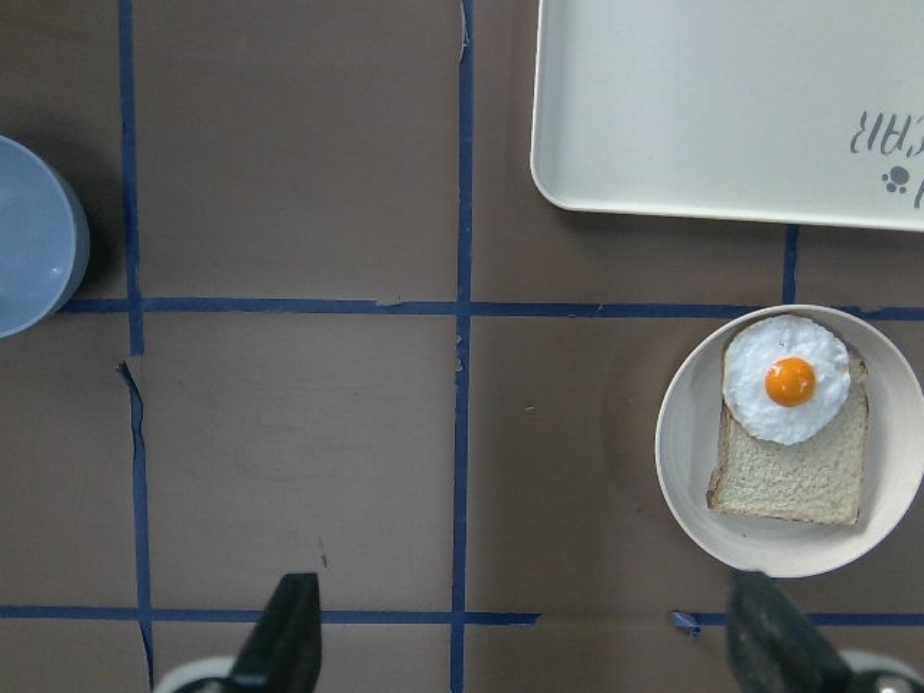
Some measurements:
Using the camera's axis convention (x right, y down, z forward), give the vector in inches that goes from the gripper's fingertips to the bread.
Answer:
(9.5, 1.5, 13.2)
